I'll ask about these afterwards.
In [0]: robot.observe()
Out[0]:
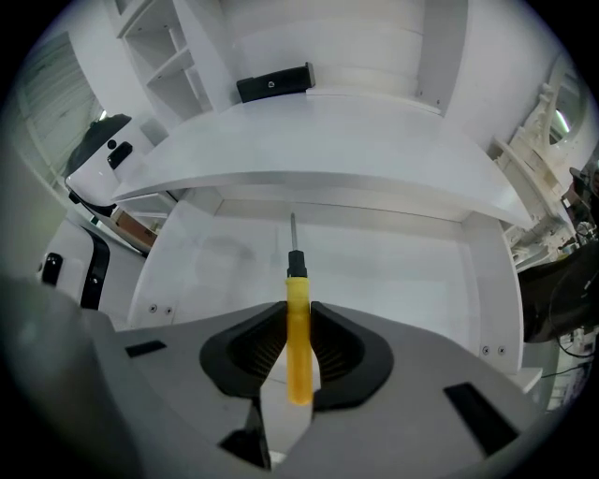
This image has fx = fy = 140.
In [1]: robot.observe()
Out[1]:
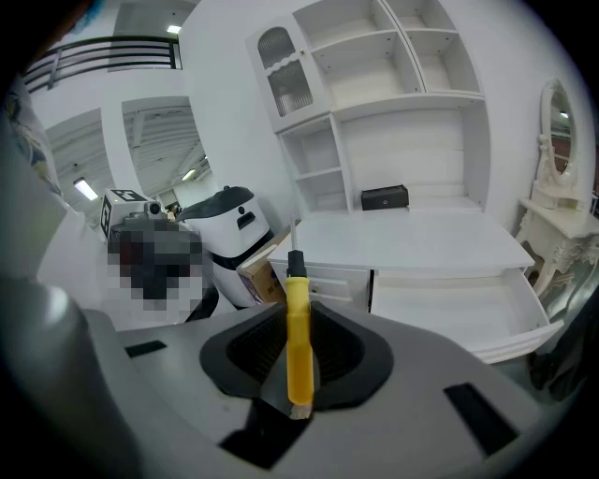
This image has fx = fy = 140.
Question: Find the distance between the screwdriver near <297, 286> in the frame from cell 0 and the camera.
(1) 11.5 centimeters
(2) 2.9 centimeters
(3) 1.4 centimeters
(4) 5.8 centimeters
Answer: (1)

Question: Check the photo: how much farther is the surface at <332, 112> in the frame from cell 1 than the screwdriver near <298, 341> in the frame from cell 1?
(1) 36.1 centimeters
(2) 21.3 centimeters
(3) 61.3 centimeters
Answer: (1)

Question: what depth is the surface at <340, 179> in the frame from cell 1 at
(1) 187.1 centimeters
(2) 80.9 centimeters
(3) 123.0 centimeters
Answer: (2)

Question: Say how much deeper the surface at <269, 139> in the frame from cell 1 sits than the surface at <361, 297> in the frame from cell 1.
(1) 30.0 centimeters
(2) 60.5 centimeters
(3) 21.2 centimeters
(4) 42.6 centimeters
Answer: (4)

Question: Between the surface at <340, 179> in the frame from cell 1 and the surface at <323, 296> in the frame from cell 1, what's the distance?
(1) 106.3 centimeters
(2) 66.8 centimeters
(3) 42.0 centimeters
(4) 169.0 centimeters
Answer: (2)

